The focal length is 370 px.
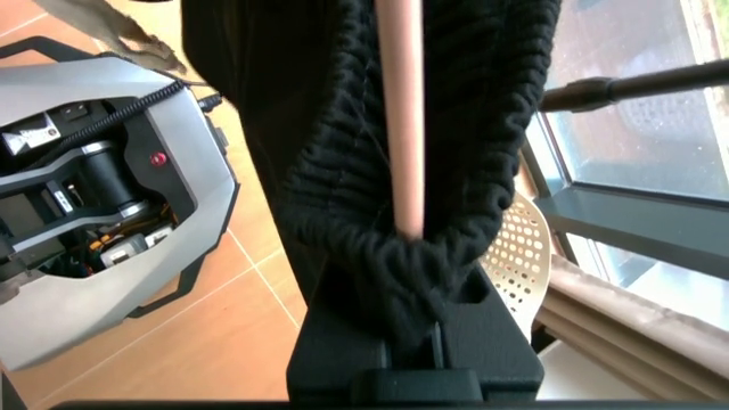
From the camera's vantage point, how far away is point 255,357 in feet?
3.864

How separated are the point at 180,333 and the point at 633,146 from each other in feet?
4.636

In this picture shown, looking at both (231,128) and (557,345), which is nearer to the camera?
(231,128)

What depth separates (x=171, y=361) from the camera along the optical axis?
1.113 metres

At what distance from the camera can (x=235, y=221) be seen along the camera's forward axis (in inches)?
42.49

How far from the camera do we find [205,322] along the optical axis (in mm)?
1118

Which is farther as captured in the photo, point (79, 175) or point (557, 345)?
point (557, 345)

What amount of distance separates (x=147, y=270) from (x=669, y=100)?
49.60 inches

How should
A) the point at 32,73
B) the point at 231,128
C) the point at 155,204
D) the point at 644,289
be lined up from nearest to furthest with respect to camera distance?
1. the point at 32,73
2. the point at 155,204
3. the point at 231,128
4. the point at 644,289

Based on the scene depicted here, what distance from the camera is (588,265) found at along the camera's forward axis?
1.315 metres

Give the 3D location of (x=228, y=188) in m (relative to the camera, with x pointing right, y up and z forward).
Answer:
(-0.299, 0.036, 0.826)

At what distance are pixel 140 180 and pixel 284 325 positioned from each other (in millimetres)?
639

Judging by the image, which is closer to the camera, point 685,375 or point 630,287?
point 685,375

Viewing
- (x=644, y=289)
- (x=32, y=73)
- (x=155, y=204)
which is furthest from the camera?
(x=644, y=289)

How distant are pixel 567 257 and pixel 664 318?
0.494m

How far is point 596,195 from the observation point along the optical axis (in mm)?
1138

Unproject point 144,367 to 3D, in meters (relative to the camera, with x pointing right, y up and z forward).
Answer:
(-0.654, -0.491, 1.095)

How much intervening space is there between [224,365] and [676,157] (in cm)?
139.4

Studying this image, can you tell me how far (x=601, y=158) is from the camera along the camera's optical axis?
112.3cm

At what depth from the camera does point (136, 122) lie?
2.490 feet

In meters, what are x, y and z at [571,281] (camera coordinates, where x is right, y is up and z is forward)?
(0.648, -0.238, 1.123)

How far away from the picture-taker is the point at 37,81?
0.691m

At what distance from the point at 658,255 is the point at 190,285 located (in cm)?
111.4
